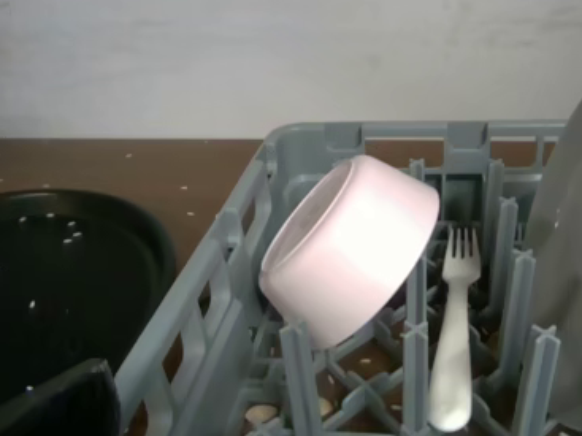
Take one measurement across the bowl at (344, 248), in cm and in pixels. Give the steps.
Physical size ≈ 10.4 cm
Edge pixels: (286, 321), (408, 175)
Size in the image = sqrt((408 - 286)^2 + (321 - 175)^2) = 190 px
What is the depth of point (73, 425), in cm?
8.2
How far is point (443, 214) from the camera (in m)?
0.430
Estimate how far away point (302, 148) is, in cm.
40.9
